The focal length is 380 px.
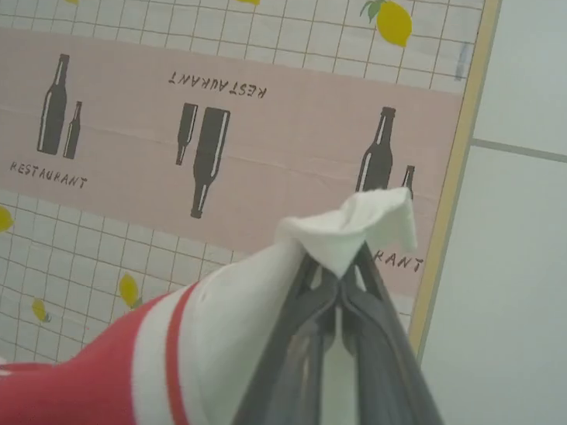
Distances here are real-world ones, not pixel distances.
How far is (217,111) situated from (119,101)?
0.19 meters

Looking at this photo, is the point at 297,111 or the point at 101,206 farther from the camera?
the point at 101,206

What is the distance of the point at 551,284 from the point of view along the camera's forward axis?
66.0cm

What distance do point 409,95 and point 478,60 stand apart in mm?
109

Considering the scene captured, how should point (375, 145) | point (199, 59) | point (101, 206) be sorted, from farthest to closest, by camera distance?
point (101, 206)
point (199, 59)
point (375, 145)

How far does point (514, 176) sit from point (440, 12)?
1.112 ft

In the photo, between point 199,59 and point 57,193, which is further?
point 57,193

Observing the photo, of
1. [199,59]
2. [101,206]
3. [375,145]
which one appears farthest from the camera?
[101,206]

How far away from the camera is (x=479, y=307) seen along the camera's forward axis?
69.8cm

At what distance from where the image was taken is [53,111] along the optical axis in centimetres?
74.4

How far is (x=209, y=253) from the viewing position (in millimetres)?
653

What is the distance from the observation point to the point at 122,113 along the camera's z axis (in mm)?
700

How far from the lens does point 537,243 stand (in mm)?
667

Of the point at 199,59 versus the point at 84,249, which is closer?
the point at 199,59

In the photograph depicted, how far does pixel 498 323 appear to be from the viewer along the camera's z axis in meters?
0.69

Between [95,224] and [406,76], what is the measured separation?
0.59m

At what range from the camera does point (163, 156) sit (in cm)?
67.7

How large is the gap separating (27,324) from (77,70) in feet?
1.59

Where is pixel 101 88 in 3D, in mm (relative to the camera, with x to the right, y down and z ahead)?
(-326, -224, 712)

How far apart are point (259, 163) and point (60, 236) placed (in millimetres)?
405

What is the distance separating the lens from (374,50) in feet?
1.86

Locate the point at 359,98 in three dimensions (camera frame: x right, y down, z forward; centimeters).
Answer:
(11.7, -17.6, 57.7)

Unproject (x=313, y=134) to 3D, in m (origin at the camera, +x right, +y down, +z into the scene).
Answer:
(0.047, -0.123, 0.599)
